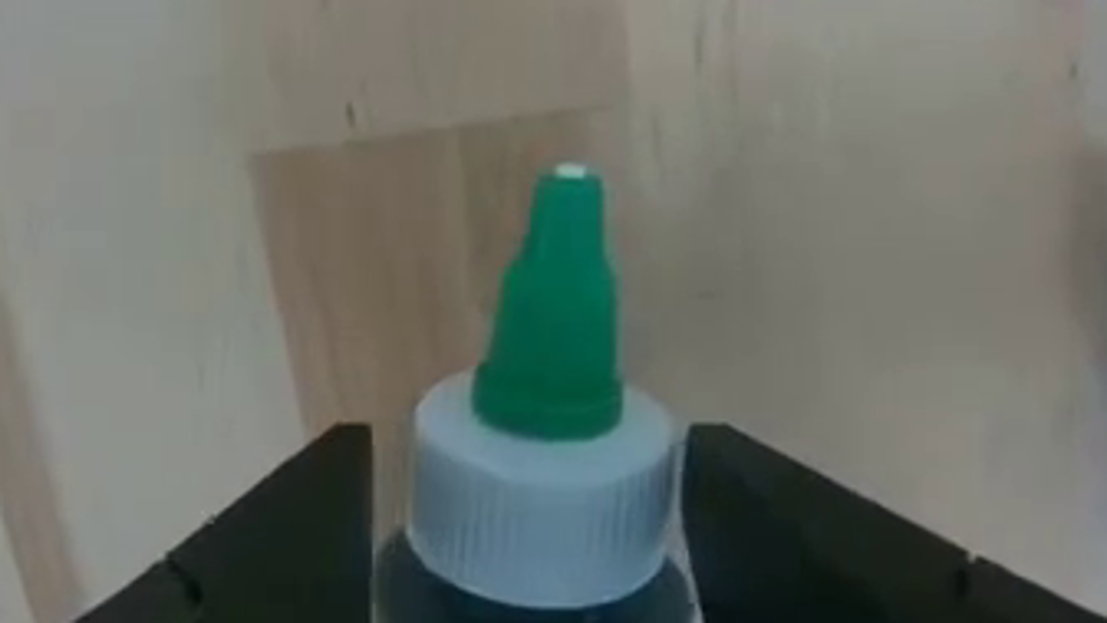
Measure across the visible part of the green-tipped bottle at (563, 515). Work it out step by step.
True size ≈ 2.5 cm
Edges: (410, 515), (670, 515)
Size in pixels = 670 - 410 = 260 px
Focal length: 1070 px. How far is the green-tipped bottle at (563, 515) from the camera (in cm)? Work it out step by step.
Distance = focal length * true size / size in pixels = 1070 * 2.5 / 260 = 10.3 cm
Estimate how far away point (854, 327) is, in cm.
12.1
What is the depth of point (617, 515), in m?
0.096
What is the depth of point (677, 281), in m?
0.121
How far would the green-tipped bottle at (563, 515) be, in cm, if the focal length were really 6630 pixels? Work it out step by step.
Distance = focal length * true size / size in pixels = 6630 * 2.5 / 260 = 63.8 cm
